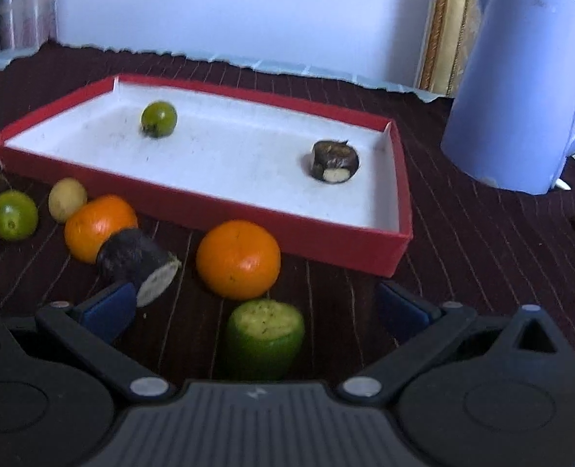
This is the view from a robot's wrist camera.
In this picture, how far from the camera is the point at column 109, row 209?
176 millimetres
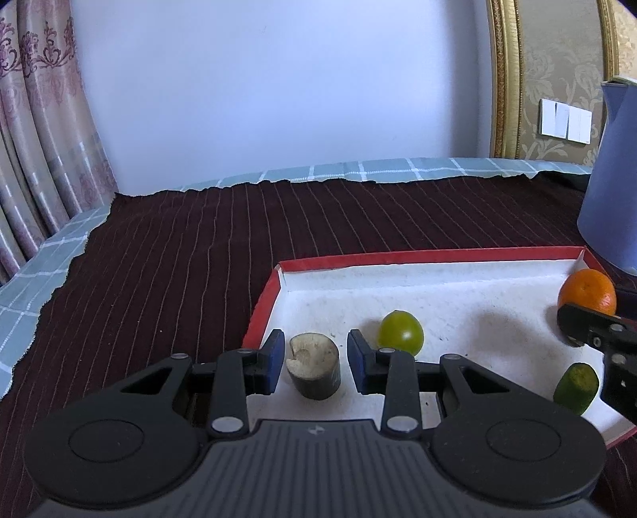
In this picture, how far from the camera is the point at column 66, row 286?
331 millimetres
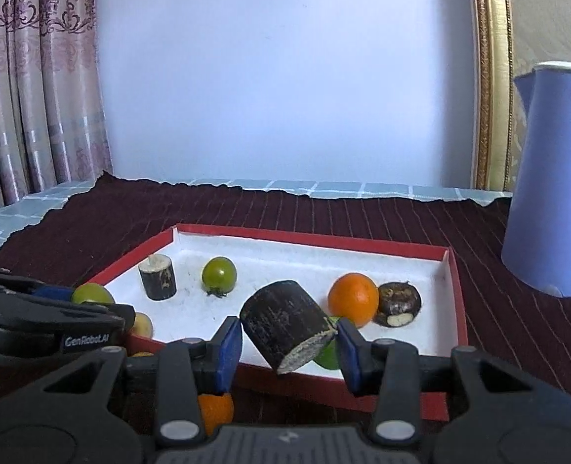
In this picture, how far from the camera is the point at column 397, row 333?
275 millimetres
